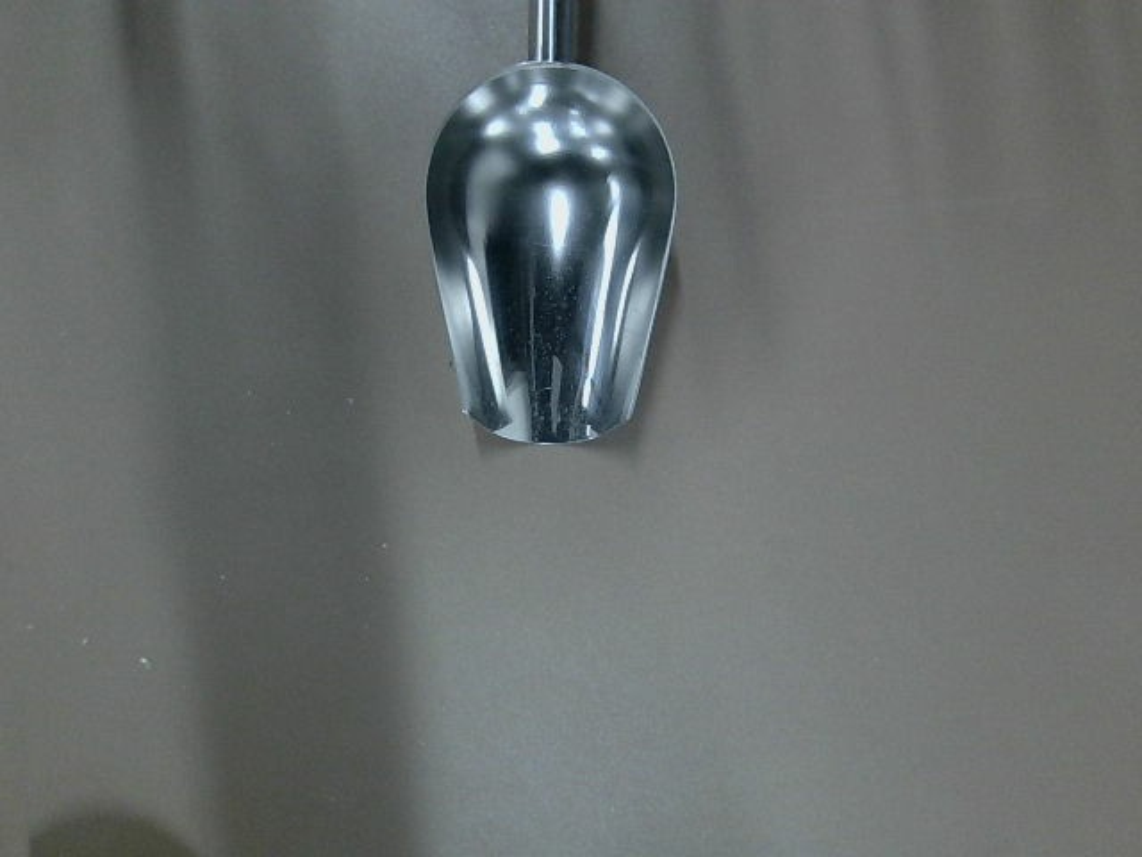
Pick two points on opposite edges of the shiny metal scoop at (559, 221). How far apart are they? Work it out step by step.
Actual span ~ 9.3 cm
Opposite edges: (430, 221), (671, 221)
Apparent span = 671 - 430 = 241 px
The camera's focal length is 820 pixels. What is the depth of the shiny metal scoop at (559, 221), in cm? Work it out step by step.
Depth = focal length * actual span / apparent span = 820 * 9.3 / 241 = 31.6 cm
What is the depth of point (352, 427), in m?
0.353
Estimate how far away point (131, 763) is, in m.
0.352
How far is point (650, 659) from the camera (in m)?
0.357
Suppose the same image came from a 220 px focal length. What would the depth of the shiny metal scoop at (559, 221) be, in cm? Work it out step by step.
Depth = focal length * actual span / apparent span = 220 * 9.3 / 241 = 8.5 cm
